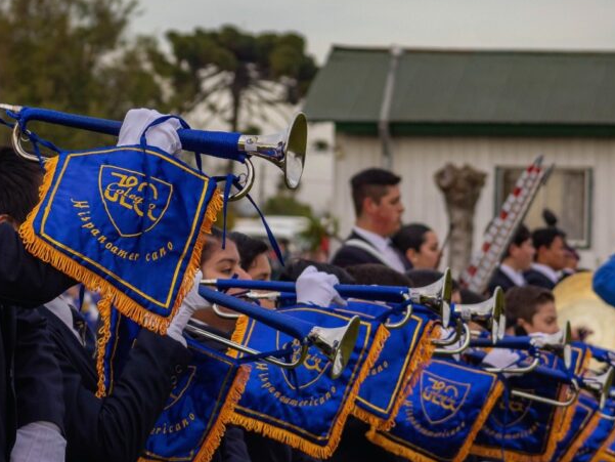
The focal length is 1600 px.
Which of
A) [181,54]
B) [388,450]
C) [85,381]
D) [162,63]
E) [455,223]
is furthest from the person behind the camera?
[181,54]

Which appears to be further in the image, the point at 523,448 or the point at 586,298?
the point at 586,298

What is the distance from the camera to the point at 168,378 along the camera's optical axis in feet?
12.5

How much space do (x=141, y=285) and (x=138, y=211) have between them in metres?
0.14

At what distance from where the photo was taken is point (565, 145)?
968 inches

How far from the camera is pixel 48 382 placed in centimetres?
352

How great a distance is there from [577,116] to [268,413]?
2021 centimetres

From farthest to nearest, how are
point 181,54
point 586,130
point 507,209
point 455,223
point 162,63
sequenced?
point 181,54, point 162,63, point 586,130, point 455,223, point 507,209

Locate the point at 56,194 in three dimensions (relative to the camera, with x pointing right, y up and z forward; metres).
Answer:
(-0.46, 0.07, 2.96)

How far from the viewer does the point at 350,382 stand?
16.5 ft

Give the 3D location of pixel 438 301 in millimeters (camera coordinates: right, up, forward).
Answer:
(397, -214, 4858)

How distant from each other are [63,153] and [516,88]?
74.2ft

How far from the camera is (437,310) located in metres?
4.91

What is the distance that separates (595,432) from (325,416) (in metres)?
2.42

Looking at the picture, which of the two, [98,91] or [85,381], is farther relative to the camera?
[98,91]

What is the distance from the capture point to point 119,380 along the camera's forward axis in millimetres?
3808

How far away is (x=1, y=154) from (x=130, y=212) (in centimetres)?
104

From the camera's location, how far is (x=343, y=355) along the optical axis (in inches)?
153

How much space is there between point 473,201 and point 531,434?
40.9 ft

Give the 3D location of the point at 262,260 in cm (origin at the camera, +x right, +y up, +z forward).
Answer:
(-16, -11, 584)

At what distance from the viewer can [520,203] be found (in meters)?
12.0

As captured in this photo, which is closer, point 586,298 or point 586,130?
point 586,298

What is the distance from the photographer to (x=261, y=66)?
46215 millimetres
